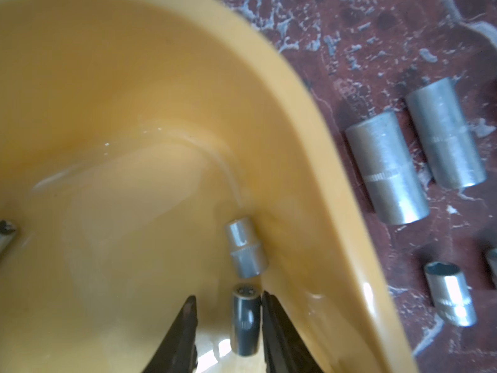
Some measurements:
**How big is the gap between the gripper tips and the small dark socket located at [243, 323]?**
1.0 cm.

